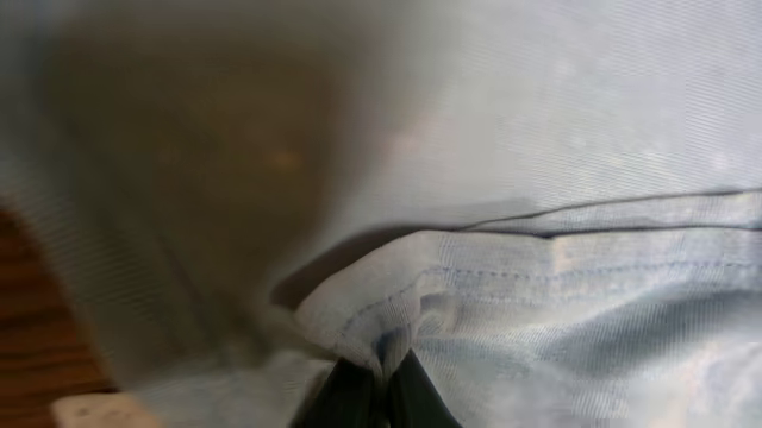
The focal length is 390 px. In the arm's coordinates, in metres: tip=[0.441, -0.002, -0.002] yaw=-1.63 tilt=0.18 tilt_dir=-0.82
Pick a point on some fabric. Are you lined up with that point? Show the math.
Fabric: at (242, 137)
Where the gripper would land: (375, 335)
Gap right in the image ≈ -0.028 m
Gap up in the image ≈ 0.051 m
Image right, in the arm's axes = (cos(yaw), sin(yaw)) = (cos(-1.63), sin(-1.63)) = (-0.059, -0.998)
Image up, in the arm's axes = (-sin(yaw), cos(yaw)) = (0.998, -0.059)
Move = gap right × image right + gap up × image up = -0.028 × (-0.059, -0.998) + 0.051 × (0.998, -0.059) = (0.053, 0.025) m
New position = tip + move = (0.441, -0.002) + (0.053, 0.025) = (0.494, 0.023) m
Length of the move = √(0.053² + 0.025²) = 0.059 m
Lined up (within 0.02 m)? 0.059 ≥ 0.02, so no
